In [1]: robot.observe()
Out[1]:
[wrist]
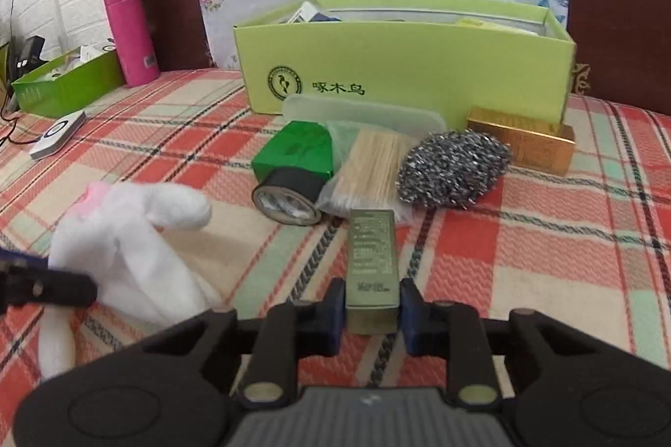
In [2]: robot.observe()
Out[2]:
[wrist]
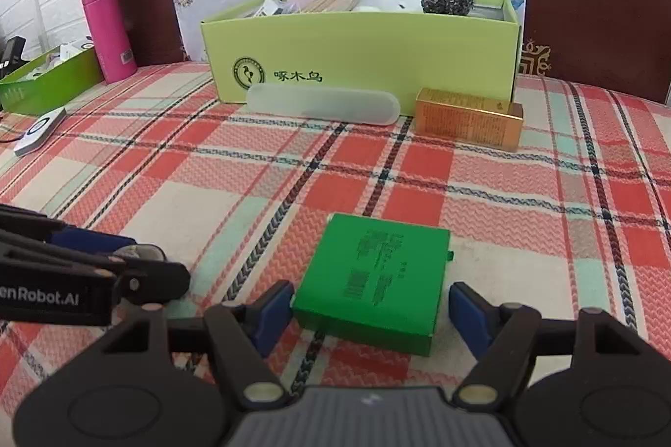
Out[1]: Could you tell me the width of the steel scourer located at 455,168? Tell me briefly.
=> The breadth of the steel scourer located at 455,168 is about 4.6 centimeters.
